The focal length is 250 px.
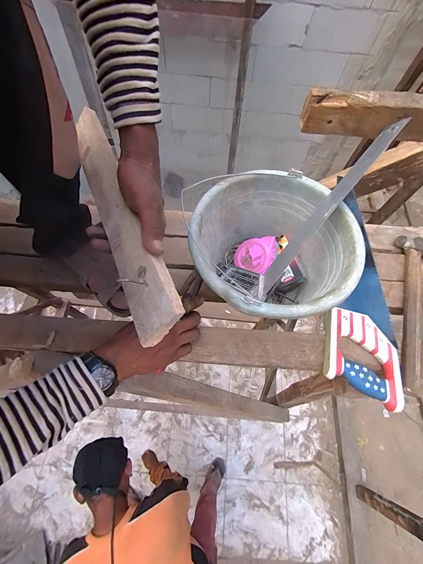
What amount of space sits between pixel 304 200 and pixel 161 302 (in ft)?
0.99

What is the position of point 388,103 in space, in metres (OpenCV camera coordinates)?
(0.260, -0.262, 0.364)

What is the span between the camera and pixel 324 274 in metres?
0.40

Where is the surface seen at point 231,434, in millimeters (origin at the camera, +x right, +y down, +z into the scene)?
(132, 1021, 1667)

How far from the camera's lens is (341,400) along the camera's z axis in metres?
1.67

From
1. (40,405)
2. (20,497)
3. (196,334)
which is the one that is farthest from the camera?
(20,497)

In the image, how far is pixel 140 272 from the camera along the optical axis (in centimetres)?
27.8

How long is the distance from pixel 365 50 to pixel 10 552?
3.31 meters

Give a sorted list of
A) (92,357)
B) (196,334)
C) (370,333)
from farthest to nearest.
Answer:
1. (370,333)
2. (196,334)
3. (92,357)

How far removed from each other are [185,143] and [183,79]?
43.3 centimetres

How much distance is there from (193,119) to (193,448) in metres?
2.34

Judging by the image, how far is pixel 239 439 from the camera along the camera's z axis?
1.65 metres

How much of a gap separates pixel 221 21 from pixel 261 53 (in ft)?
0.99

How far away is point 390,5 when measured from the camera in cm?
125.9

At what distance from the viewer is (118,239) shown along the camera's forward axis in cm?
30.4

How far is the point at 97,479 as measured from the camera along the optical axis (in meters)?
0.75

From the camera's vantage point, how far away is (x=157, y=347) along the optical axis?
0.35 meters

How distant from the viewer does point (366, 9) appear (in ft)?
4.24

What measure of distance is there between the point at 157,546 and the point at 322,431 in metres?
1.34

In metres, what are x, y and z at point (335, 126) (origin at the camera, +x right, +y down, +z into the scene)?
(0.196, -0.245, 0.393)

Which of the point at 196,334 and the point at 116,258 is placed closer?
the point at 116,258

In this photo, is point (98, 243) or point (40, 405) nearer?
point (40, 405)

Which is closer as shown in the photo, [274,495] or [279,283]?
[279,283]
